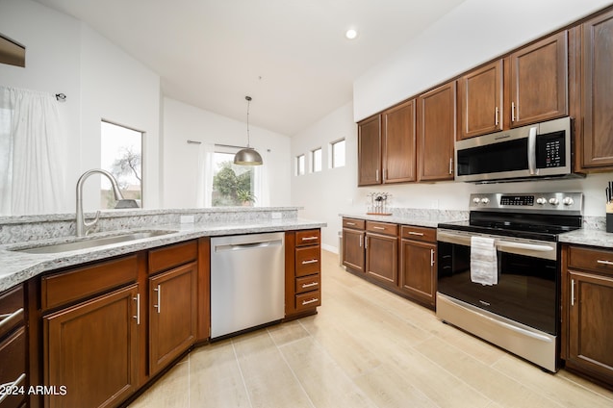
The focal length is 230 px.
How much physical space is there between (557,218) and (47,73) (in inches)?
209

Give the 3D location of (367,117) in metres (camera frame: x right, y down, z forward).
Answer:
(0.91, -1.30, 3.53)

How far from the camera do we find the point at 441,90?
2.53 metres

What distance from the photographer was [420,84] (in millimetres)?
2740

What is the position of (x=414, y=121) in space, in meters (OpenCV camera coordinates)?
(1.30, -0.99, 2.83)

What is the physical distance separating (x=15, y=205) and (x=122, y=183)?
119 centimetres

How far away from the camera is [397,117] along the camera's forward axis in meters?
3.04

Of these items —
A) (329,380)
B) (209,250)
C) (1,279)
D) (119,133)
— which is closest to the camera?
(1,279)

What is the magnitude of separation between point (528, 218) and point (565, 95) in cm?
99

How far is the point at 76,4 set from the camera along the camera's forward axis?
2.57 m

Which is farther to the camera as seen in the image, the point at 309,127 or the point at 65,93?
the point at 309,127

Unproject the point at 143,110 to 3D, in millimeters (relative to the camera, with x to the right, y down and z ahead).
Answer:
(-2596, -1500, 3731)

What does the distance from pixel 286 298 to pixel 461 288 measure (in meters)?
1.57

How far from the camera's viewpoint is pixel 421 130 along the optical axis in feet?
9.03

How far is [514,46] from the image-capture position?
1.97 meters

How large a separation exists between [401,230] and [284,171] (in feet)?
15.4

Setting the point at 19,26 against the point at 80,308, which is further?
the point at 19,26

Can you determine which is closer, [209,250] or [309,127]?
[209,250]

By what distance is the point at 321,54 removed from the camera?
3.11m

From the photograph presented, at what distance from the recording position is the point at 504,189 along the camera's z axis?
7.54 ft

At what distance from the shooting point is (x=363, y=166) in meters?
3.67

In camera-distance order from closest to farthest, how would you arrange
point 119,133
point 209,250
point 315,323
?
point 209,250
point 315,323
point 119,133

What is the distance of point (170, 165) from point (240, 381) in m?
4.93
